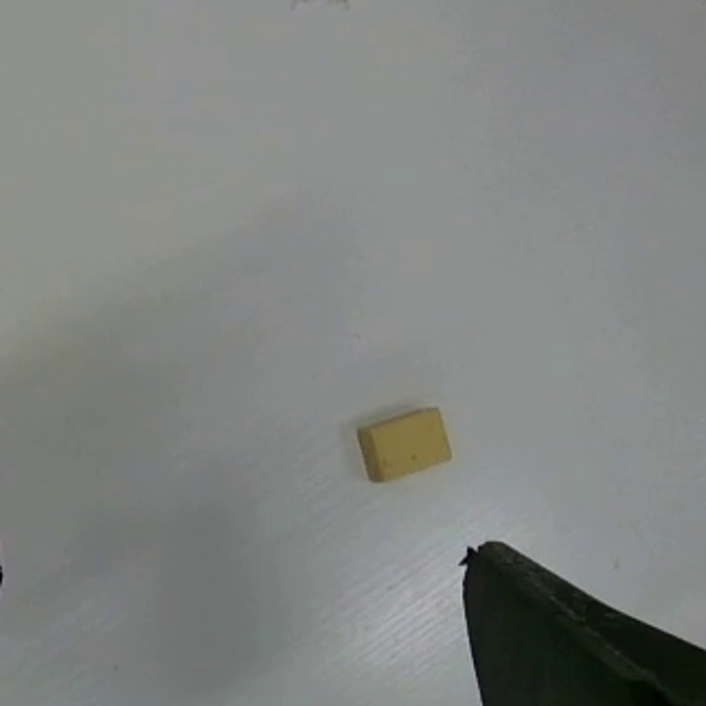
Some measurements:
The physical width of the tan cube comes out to 2.2 cm.
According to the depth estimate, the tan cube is 33.5 cm from the camera.
